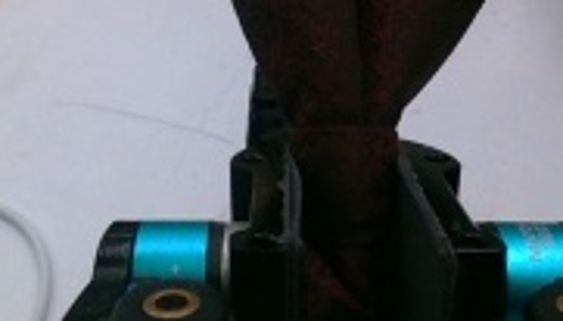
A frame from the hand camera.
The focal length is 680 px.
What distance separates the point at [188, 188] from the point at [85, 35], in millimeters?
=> 159 millimeters
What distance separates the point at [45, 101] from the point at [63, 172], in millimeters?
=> 65 millimeters
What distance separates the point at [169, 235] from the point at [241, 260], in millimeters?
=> 13 millimeters
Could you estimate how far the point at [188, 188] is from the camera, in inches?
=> 13.6 inches
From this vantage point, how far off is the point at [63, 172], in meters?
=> 0.359 meters
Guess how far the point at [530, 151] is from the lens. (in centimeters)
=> 34.3 centimeters
